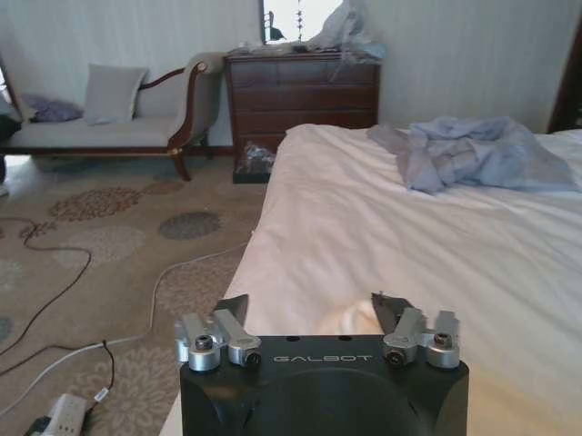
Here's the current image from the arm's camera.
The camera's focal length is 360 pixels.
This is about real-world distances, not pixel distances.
measured distance pixel column 37, row 137 to pixel column 49, row 205 ... 2.2 ft
distance from camera to pixel column 49, row 205 ... 7.8 ft
pixel column 37, row 137 range from camera ... 8.8 ft
